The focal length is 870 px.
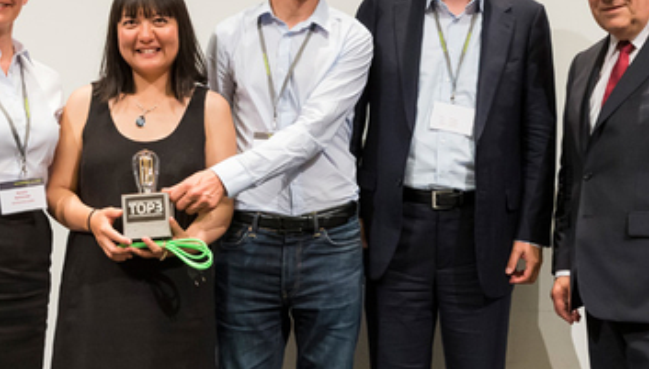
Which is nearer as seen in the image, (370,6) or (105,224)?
(105,224)

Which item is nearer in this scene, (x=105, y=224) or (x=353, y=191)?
(x=105, y=224)

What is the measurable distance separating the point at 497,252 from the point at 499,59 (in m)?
0.55

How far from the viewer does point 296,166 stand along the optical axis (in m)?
2.32

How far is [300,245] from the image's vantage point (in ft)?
7.71

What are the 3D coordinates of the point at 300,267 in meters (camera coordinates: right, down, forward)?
(-0.06, 0.22, 2.35)

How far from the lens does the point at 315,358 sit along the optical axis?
2.44m

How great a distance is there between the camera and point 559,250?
245cm

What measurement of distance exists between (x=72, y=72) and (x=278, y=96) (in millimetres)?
1056

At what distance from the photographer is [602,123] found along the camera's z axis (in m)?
2.20

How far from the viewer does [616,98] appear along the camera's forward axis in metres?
2.18

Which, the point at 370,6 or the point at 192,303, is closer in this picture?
the point at 192,303

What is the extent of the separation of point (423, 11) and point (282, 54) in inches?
18.5

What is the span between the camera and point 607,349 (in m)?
2.29

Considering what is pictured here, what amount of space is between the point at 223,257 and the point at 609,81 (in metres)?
1.13

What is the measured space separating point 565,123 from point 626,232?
407 mm

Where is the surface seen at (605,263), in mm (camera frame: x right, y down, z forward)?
(713, 200, 2206)

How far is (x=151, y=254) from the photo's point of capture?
207cm

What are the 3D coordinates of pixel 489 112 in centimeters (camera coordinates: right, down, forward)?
(47, -21, 248)

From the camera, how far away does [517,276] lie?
2.55 meters

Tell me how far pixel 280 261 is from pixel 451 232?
20.2 inches
